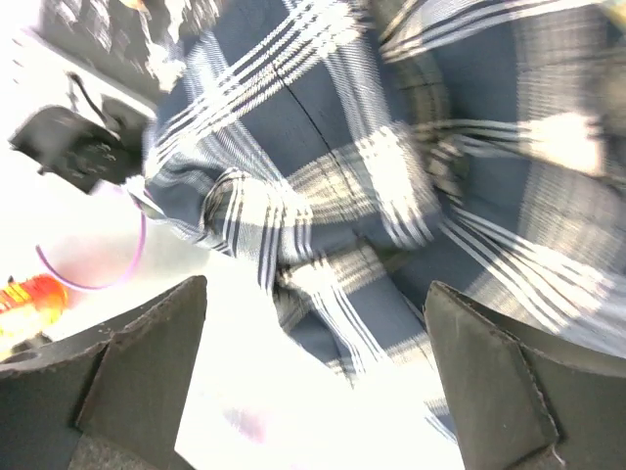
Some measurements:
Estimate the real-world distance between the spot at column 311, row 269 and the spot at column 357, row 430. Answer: approximately 13.6 inches
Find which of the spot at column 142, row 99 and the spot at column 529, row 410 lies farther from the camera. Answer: the spot at column 142, row 99
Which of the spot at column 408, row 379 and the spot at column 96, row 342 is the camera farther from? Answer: the spot at column 408, row 379
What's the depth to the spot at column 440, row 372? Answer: approximately 5.2 inches
